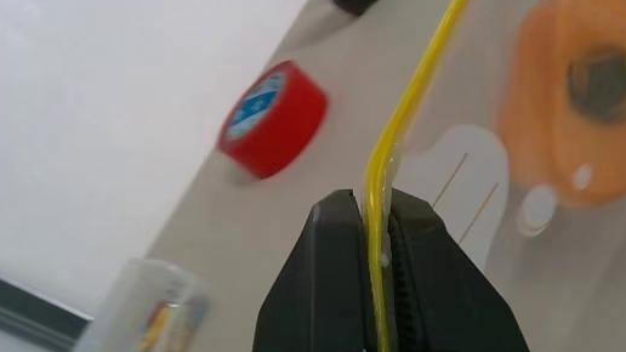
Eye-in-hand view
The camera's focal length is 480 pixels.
The red tape roll seen at 277,117 is approximately 10 cm in width.
